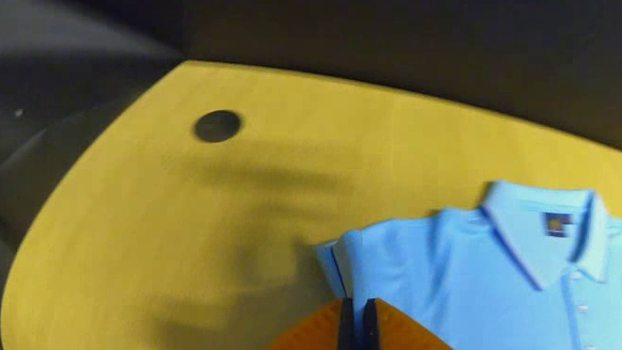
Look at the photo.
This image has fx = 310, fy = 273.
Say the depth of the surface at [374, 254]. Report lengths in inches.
~7.8 in.

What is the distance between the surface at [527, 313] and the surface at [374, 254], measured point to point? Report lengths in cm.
~13.3 cm.

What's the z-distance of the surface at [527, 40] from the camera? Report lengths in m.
~0.204 m.

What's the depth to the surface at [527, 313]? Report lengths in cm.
~15.8 cm.

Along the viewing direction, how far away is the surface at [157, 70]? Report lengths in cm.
~36.9 cm.

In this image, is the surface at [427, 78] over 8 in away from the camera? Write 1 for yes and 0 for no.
1

